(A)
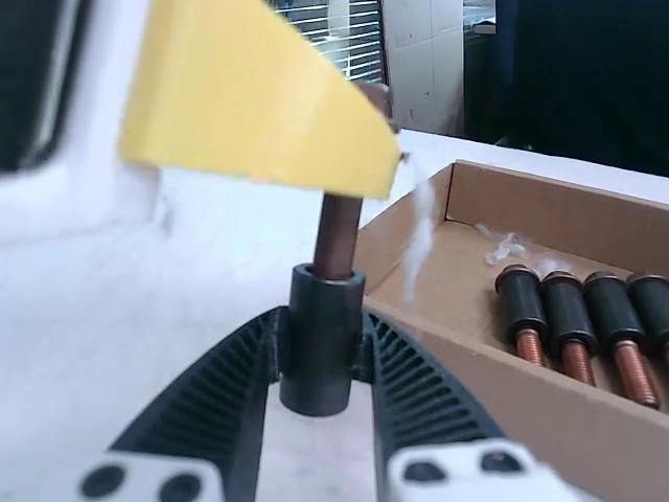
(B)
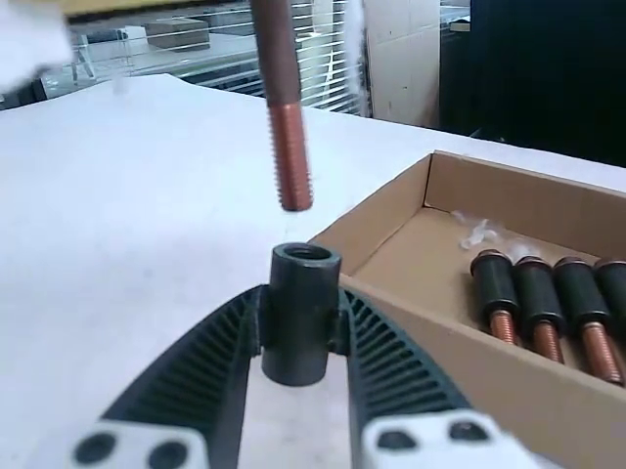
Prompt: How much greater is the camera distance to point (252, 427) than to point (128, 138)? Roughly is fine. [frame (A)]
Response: approx. 40 mm

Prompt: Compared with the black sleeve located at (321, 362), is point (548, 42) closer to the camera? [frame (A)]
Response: no

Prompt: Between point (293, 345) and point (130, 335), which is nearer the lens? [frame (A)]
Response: point (293, 345)

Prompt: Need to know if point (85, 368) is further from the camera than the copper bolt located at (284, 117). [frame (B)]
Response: yes

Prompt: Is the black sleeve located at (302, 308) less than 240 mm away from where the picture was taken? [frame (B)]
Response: yes

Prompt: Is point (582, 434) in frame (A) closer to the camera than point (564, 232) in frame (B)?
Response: yes

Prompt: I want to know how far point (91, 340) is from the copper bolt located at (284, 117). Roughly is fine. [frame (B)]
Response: approx. 162 mm

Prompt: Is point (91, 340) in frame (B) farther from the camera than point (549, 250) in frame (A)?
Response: no

